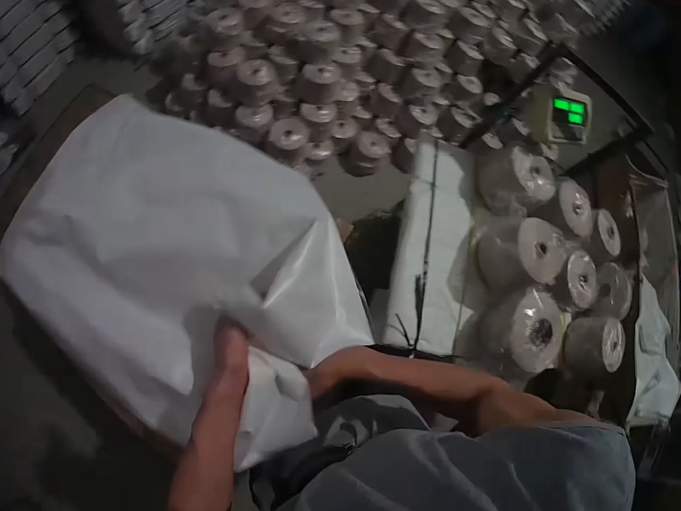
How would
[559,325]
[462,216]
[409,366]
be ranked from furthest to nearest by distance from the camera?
1. [462,216]
2. [559,325]
3. [409,366]

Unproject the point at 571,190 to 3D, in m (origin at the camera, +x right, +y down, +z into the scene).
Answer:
(0.686, -0.194, 0.767)

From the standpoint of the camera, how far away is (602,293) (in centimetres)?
77.7

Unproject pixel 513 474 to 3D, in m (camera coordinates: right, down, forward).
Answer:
(0.137, 0.173, 0.185)

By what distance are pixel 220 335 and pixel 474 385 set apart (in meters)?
0.36

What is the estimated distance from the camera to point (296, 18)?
1.32 meters

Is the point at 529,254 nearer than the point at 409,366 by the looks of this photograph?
No

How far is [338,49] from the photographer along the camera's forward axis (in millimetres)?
1405

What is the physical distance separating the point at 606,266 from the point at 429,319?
2.151 ft

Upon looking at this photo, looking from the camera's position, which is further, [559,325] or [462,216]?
[462,216]

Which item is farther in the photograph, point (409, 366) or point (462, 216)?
point (462, 216)

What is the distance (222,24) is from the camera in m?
1.25

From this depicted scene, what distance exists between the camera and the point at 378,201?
1.78 meters

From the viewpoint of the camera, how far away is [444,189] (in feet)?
2.83

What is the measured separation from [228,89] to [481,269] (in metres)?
1.47

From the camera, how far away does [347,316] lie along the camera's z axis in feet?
1.89

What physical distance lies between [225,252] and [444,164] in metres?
0.68

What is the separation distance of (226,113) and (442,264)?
128.5cm

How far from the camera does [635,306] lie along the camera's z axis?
1.08m

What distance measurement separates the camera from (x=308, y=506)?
28.0 cm

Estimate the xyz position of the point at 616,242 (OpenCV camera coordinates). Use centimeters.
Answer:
(94.4, -4.5, 80.7)

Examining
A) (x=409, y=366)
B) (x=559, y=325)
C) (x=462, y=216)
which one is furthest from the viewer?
(x=462, y=216)

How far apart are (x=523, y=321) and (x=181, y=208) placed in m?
0.73
